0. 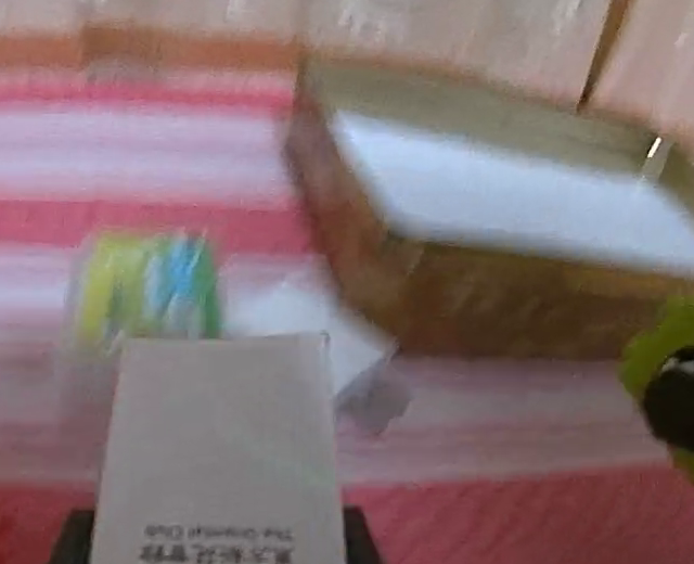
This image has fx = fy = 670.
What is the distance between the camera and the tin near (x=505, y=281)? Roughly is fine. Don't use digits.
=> nine inches
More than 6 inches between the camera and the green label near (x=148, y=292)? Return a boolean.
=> true
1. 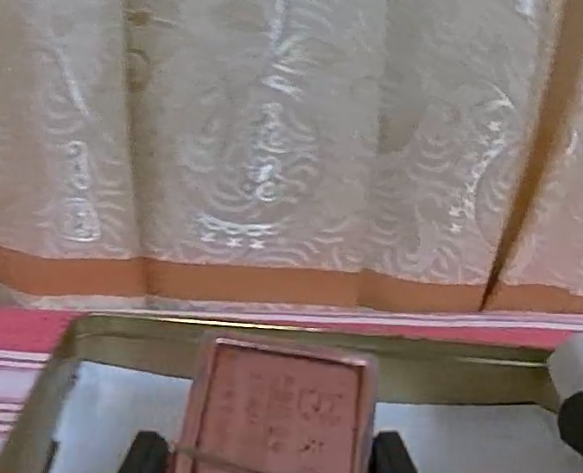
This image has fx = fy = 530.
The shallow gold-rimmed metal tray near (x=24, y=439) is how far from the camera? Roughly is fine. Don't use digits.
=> seven inches
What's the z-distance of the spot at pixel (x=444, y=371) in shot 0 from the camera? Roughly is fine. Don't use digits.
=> ten inches
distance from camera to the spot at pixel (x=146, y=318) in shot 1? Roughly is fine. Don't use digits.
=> ten inches
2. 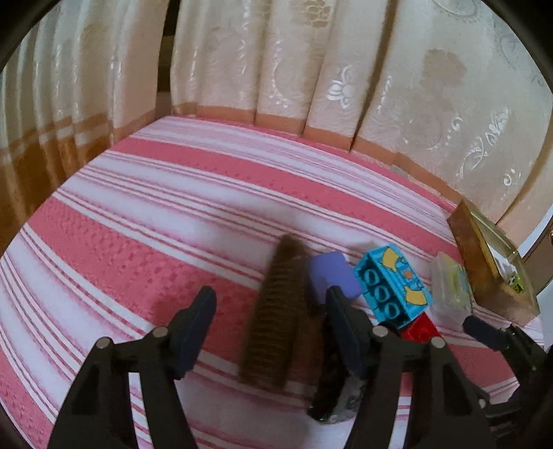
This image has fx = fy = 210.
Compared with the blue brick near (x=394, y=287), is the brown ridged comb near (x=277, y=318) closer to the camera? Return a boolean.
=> true
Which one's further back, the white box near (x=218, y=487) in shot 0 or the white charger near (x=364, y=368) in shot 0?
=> the white charger
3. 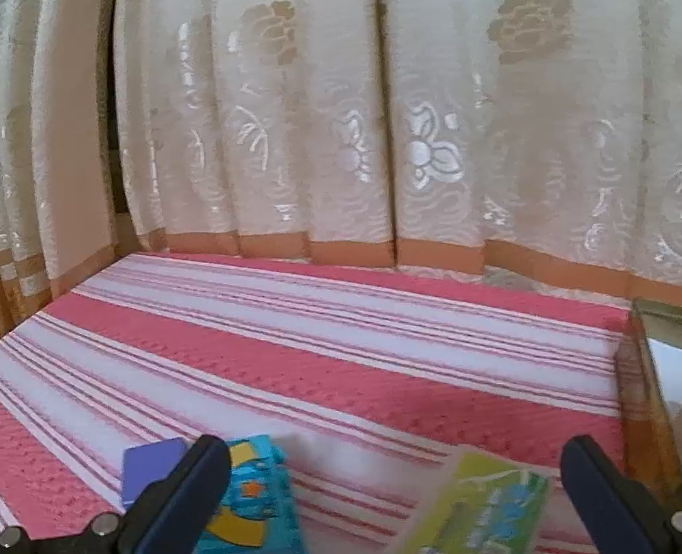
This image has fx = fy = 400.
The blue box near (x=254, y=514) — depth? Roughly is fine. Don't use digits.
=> five inches
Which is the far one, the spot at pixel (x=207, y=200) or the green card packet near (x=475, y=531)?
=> the spot at pixel (x=207, y=200)
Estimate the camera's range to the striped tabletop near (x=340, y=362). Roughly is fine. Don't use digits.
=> eleven inches
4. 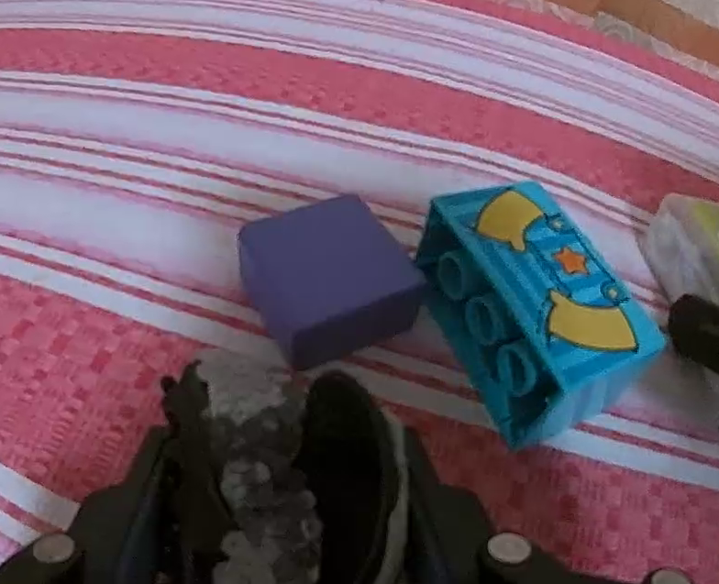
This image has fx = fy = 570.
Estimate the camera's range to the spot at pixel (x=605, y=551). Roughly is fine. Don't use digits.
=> five inches
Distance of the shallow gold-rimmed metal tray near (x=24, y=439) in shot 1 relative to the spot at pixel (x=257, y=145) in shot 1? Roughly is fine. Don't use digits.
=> nine inches
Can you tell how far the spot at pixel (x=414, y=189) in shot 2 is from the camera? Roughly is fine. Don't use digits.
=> thirteen inches
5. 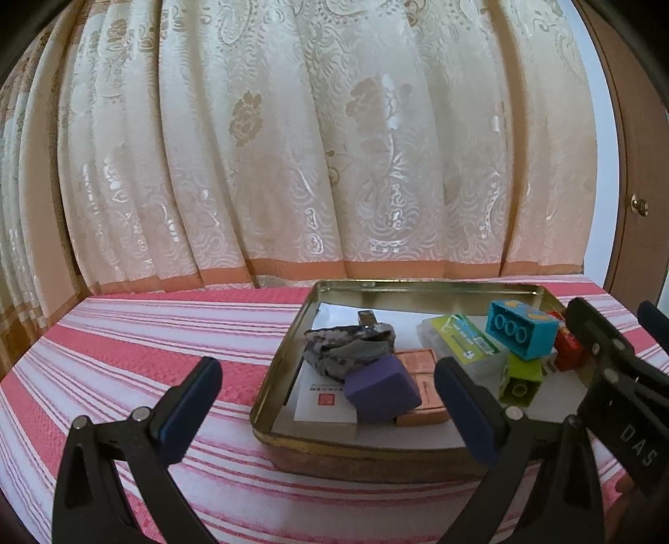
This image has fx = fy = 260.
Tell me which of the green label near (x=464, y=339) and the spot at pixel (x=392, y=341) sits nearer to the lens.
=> the spot at pixel (x=392, y=341)
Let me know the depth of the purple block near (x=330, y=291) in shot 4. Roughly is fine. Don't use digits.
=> five inches
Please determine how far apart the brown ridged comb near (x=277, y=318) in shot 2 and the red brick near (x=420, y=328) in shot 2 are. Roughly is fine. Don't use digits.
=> four inches
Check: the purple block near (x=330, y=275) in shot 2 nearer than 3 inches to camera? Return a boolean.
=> false
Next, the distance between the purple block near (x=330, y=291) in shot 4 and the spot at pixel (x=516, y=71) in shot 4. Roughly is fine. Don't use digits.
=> eight inches
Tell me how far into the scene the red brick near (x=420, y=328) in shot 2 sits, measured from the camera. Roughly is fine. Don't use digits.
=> five inches
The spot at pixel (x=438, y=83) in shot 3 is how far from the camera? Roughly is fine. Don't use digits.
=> twelve inches
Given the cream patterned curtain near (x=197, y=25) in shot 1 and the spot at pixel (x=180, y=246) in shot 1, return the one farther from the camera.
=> the spot at pixel (x=180, y=246) in shot 1
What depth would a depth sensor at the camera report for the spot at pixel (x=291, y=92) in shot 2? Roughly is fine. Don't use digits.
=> twelve inches
